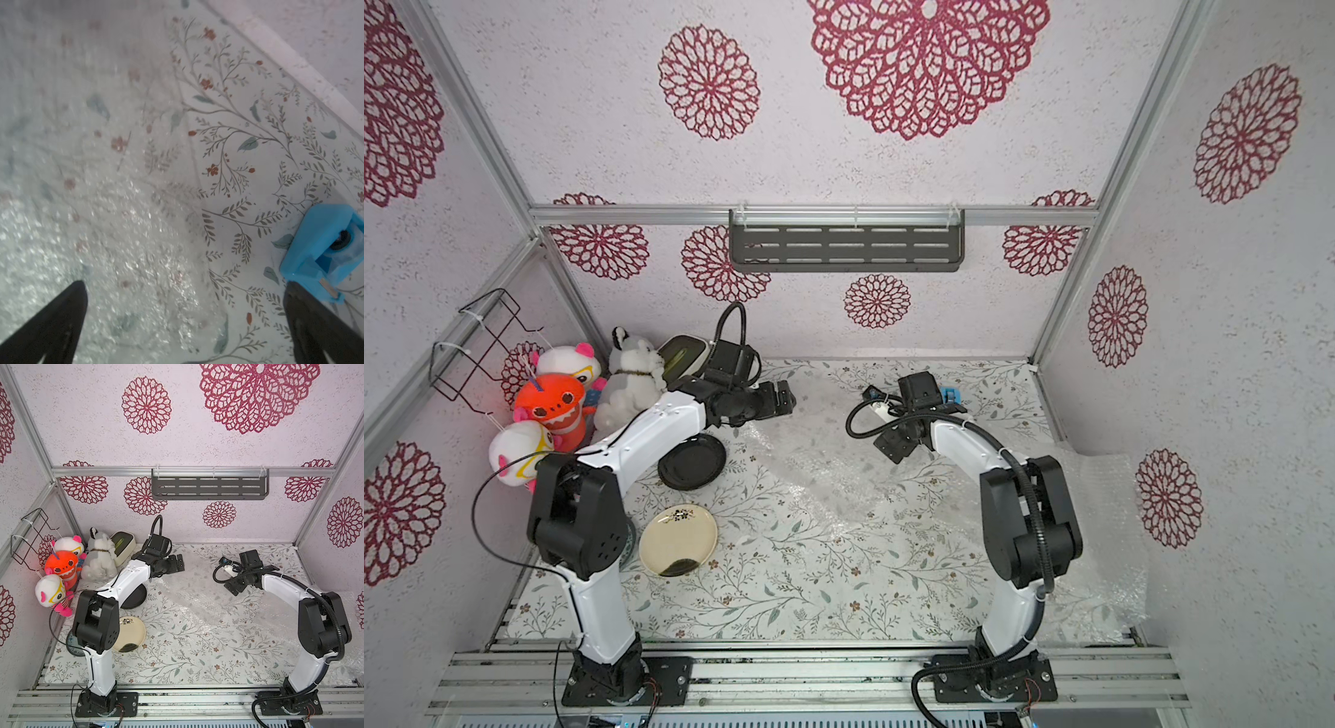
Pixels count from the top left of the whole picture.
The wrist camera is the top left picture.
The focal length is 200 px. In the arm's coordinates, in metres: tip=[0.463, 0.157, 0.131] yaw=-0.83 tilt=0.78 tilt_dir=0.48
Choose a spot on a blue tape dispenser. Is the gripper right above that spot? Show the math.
Blue tape dispenser: at (328, 249)
Where the gripper would land: (158, 266)
Error right in the picture: about 0.175 m
Error up in the picture: about 0.016 m
Picture right, in the arm's axes = (cos(yaw), sin(yaw)) = (cos(-0.83), sin(-0.83)) = (0.675, -0.738)
Picture up, in the arm's axes = (-sin(yaw), cos(yaw)) = (0.738, 0.675)
Move = error right * picture right + error up * picture up = 0.175 * (0.675, -0.738) + 0.016 * (0.738, 0.675) = (0.130, -0.118) m
Goal = tip + move = (0.463, 0.157) + (0.130, -0.118) = (0.593, 0.039) m
Length of the move = sqrt(0.130^2 + (-0.118)^2) = 0.176 m
Lined up (within 0.02 m)? 0.176 >= 0.02, so no
